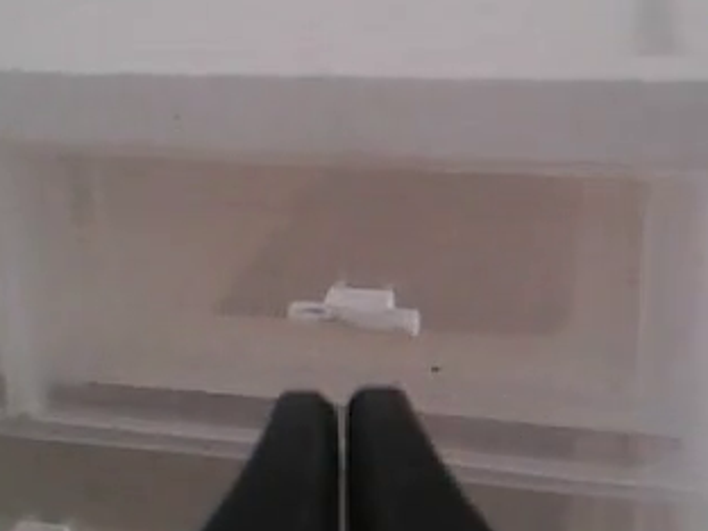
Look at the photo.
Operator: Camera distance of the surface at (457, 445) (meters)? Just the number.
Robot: 0.271
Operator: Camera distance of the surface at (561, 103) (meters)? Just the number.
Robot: 0.220
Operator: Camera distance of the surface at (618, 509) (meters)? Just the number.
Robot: 0.269
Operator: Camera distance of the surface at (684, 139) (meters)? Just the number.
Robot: 0.216
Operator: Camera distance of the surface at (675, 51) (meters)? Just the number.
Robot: 0.234
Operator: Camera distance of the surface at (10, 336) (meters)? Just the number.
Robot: 0.284
